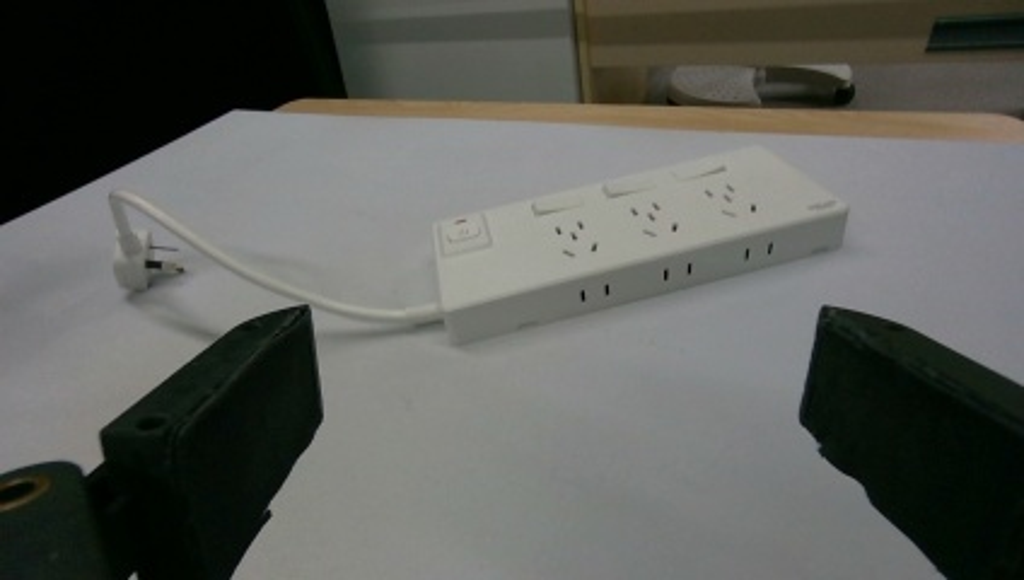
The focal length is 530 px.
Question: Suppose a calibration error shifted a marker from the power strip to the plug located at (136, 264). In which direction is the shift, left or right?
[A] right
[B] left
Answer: B

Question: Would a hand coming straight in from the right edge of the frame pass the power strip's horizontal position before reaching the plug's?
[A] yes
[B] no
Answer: A

